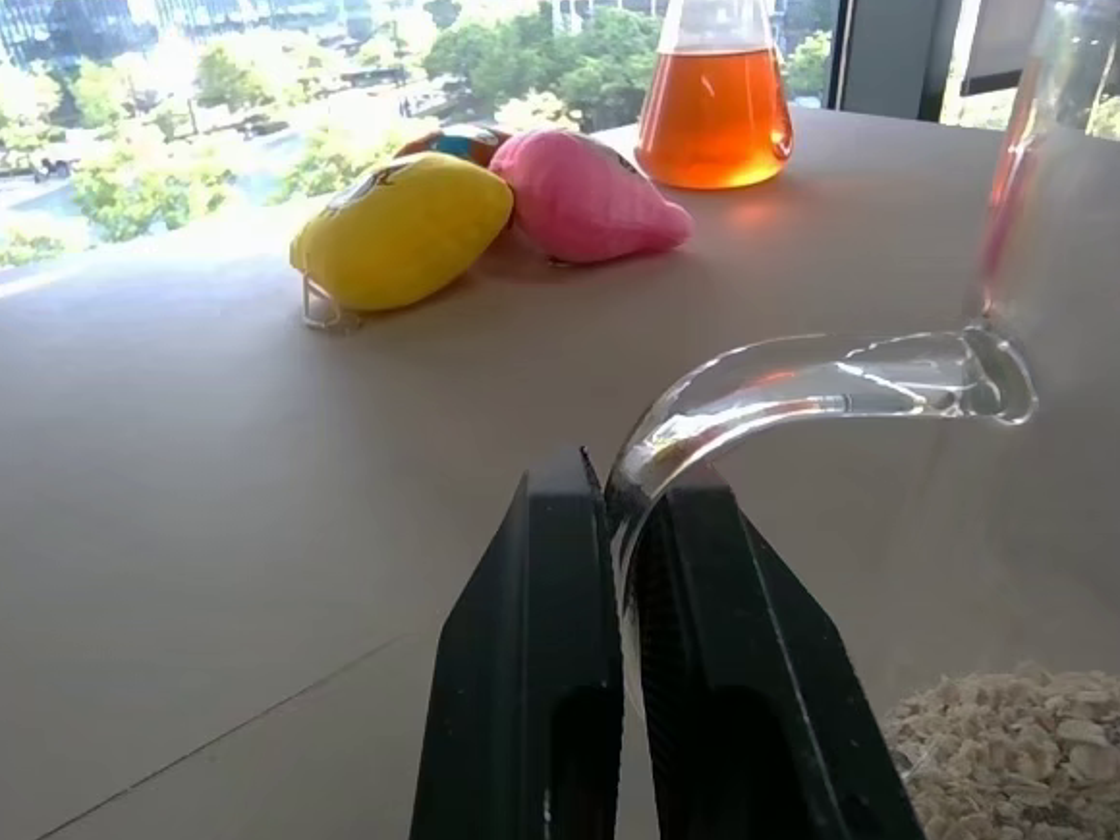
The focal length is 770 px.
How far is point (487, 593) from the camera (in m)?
0.071
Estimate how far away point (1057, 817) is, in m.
0.112
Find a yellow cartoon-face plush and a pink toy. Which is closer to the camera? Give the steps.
Yellow cartoon-face plush: pixel (394, 238), depth ~ 32.7 cm
Pink toy: pixel (588, 205), depth ~ 36.4 cm
Compare the depths: 32.7 < 36.4
Closer to the camera: yellow cartoon-face plush
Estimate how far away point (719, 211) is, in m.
0.448
